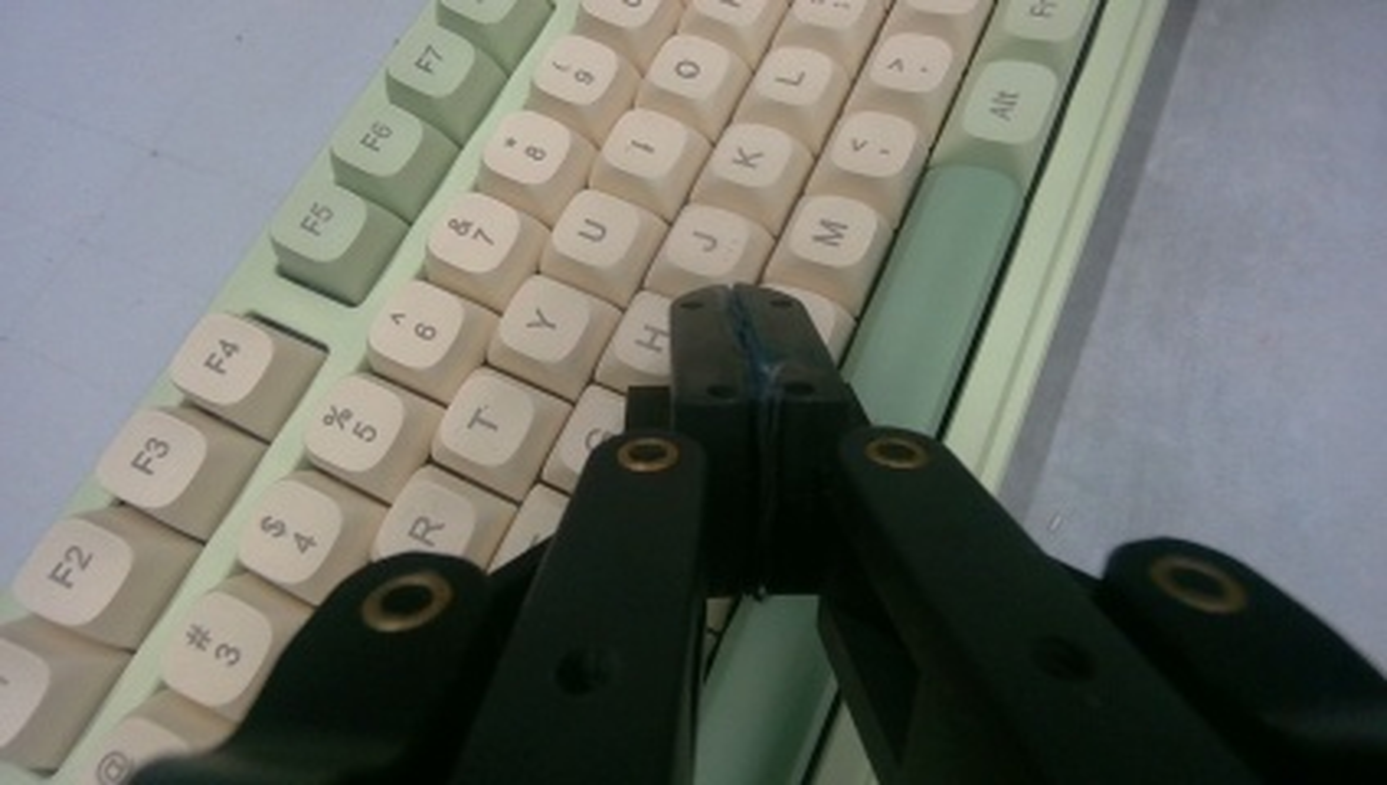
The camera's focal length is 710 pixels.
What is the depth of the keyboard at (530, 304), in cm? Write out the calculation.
Real size ~ 18.6 cm
Endpoints: (107, 448), (1129, 102)
Apparent size = sqrt((1129 - 107)**2 + (448 - 102)**2) = 1079 px
Depth = focal length * real size / apparent size = 710 * 18.6 / 1079 = 12.2 cm
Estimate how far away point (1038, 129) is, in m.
0.121
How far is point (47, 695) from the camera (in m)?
0.103
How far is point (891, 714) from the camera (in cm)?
7.0
